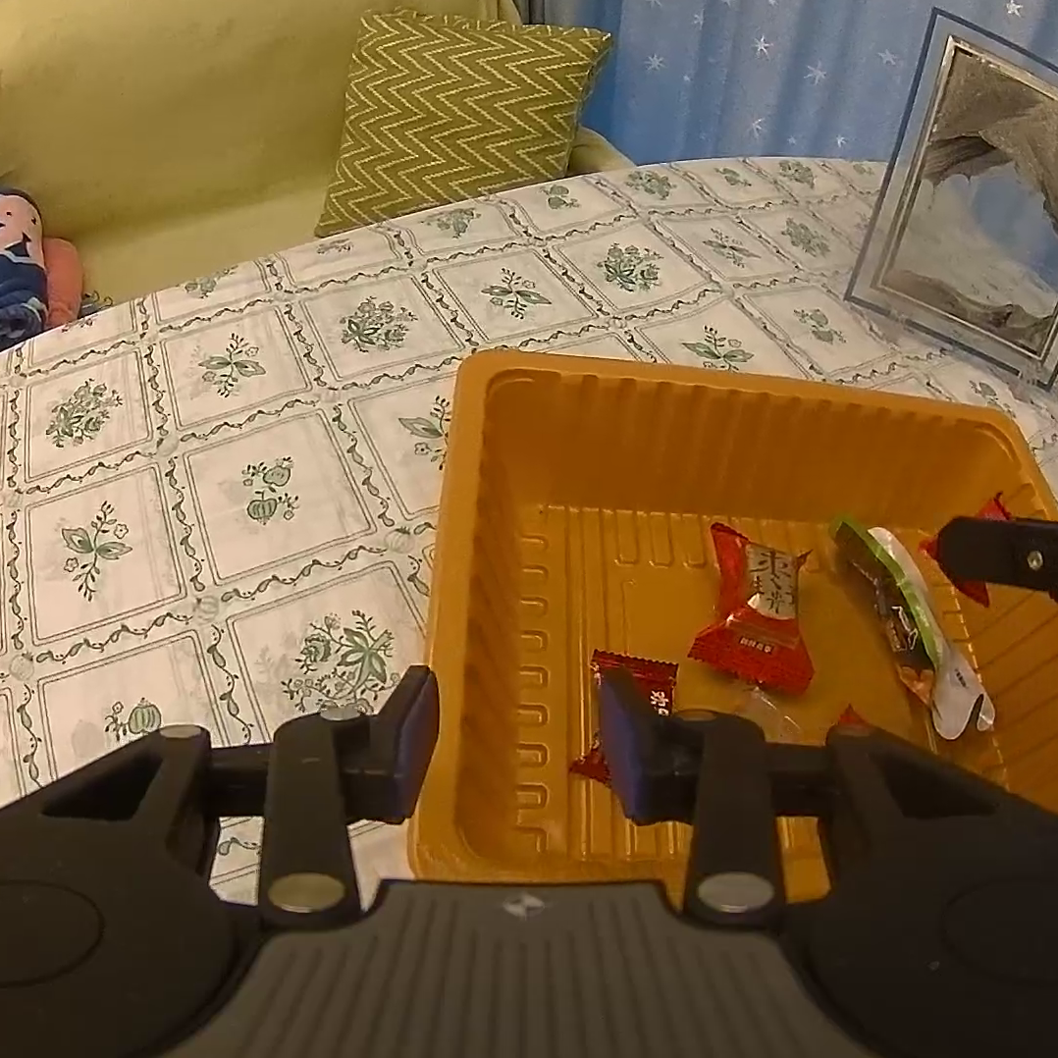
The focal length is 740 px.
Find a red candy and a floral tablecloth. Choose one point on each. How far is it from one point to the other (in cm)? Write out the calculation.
Red candy: at (753, 616), depth ≈ 26.3 cm
Floral tablecloth: at (198, 474), depth ≈ 32.3 cm
Difference in the image plane ≈ 24.6 cm
Depth difference = 32.3 - 26.3 = 6.0 cm
Total distance = √(difference in the image plane² + depth difference²) = √(24.6² + 6.0²) = 25.3 cm
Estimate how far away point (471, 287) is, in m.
0.438
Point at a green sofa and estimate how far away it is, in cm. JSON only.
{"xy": [100, 131], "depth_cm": 88.5}
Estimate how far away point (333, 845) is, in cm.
6.8
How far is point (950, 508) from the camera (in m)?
0.324
